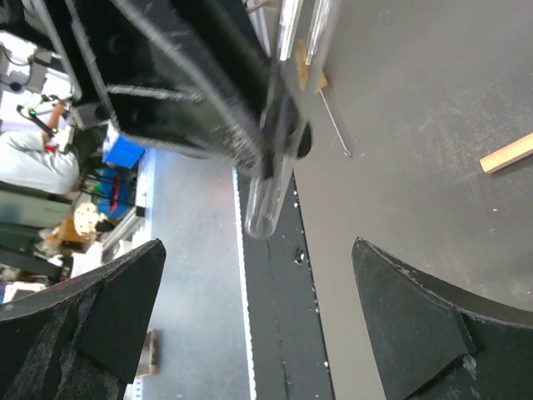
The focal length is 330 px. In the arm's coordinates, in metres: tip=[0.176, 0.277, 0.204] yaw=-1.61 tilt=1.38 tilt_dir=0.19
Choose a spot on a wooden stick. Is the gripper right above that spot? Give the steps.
Wooden stick: at (519, 149)
Where the gripper would land: (436, 287)
Error right in the picture ≈ 0.083 m
Error up in the picture ≈ 0.087 m
Picture right, in the arm's axes = (cos(yaw), sin(yaw)) = (cos(-1.61), sin(-1.61)) = (-0.039, -0.999)
Picture up, in the arm's axes = (-sin(yaw), cos(yaw)) = (0.999, -0.039)
Move = error right × picture right + error up × picture up = 0.083 × (-0.039, -0.999) + 0.087 × (0.999, -0.039) = (0.084, -0.086) m
Goal = tip + move = (0.176, 0.277) + (0.084, -0.086) = (0.260, 0.191) m
Length of the move = √(0.084² + (-0.086)²) = 0.120 m
Lined up (within 0.02 m)? 0.120 ≥ 0.02, so no
